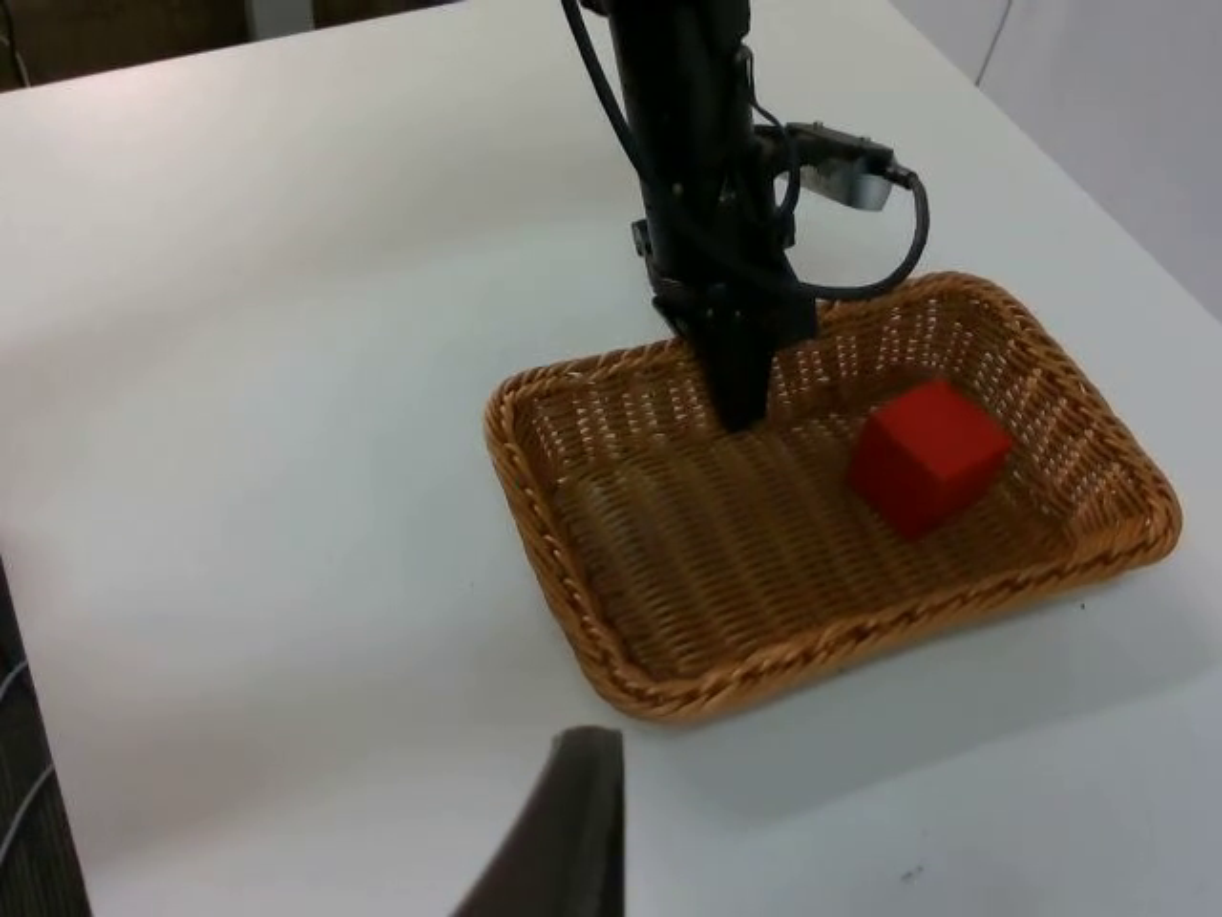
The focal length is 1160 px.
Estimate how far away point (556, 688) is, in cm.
53.4
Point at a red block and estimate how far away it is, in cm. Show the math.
Pixel: (930, 449)
Opposite edges: (874, 509), (975, 405)
Size in the image = sqrt((975 - 874)^2 + (509 - 405)^2) = 145 px
Physical size: about 7.0 cm
Depth = focal length * physical size / size in the image = 1160 * 7.0 / 145 = 56.0 cm
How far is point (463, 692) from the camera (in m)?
0.528
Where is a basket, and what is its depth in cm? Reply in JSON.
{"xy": [715, 572], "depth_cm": 56.5}
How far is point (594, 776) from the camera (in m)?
0.101
